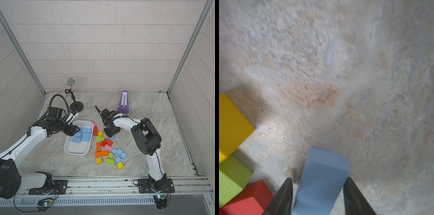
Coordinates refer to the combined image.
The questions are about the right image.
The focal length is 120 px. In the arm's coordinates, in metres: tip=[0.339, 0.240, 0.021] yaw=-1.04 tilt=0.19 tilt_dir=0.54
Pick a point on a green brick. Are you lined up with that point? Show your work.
Green brick: pixel (225, 178)
Where the gripper would land: (318, 182)
Gap right in the picture ≈ -0.066 m
Gap up in the picture ≈ 0.010 m
Picture right, in the arm's axes = (cos(yaw), sin(yaw)) = (cos(-1.04), sin(-1.04)) = (0.506, -0.862)
Picture up, in the arm's axes = (-sin(yaw), cos(yaw)) = (0.862, 0.506)
Move = gap right * picture right + gap up * picture up = -0.066 * (0.506, -0.862) + 0.010 * (0.862, 0.506) = (-0.025, 0.062) m
Goal = tip + move = (0.339, 0.240) + (-0.025, 0.062) = (0.314, 0.302) m
Distance to move = sqrt((-0.025)^2 + 0.062^2) = 0.067 m
Lined up (within 0.02 m)? 0.067 >= 0.02, so no
